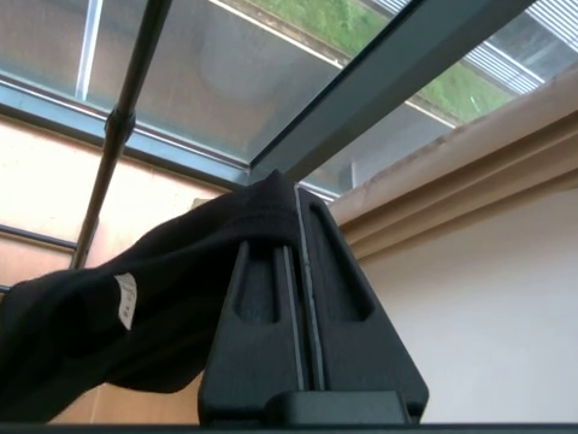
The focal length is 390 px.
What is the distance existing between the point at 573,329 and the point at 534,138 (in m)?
0.316

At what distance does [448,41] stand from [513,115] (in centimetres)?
16.3

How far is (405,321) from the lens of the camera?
979mm

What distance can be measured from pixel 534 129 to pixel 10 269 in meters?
1.086

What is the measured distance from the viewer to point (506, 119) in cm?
66.3

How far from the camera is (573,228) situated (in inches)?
27.56

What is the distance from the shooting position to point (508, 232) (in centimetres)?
79.3

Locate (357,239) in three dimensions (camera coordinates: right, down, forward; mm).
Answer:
(171, 56, 1014)

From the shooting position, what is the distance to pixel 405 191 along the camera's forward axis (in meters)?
0.821

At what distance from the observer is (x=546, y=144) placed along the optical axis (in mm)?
637

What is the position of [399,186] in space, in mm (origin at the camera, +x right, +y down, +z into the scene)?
(227, -64, 831)

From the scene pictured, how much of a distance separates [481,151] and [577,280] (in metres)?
0.262

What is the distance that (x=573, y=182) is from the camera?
2.308ft

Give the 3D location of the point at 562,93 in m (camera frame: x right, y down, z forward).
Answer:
(0.401, -0.181, 0.603)

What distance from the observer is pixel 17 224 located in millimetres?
881

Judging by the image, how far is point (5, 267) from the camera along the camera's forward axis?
0.856 metres
